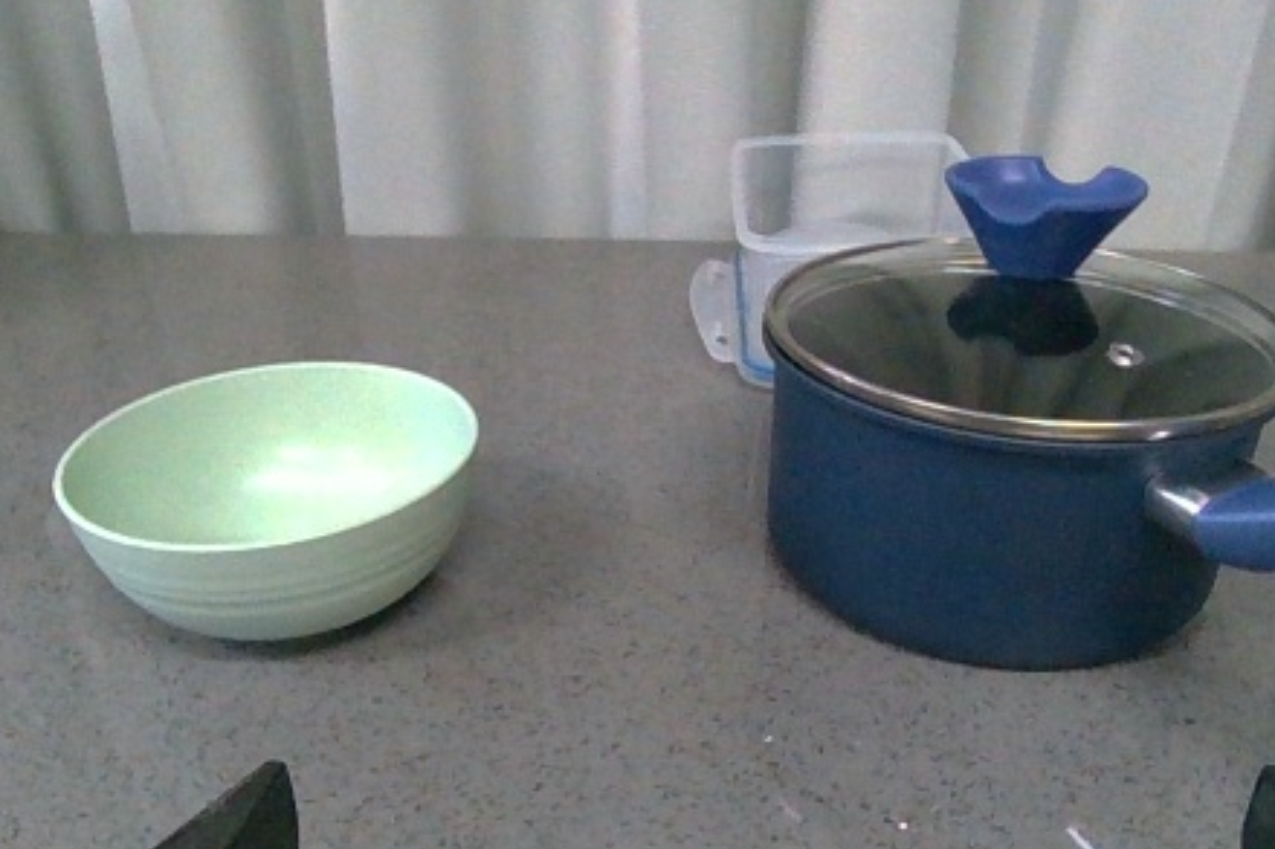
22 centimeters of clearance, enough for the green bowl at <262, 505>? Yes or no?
Yes.
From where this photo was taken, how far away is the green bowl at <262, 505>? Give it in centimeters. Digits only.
42.2
